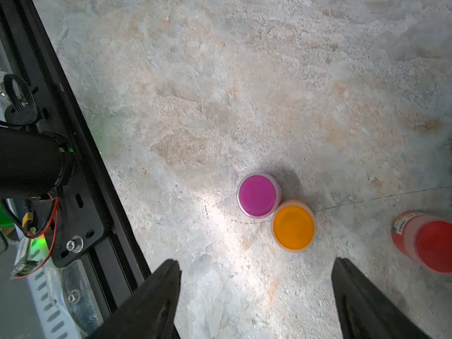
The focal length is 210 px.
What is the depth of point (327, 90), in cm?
18.9
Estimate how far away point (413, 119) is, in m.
0.17
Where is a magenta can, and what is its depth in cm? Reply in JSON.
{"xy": [259, 195], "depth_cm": 15.7}
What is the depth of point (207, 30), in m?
0.22
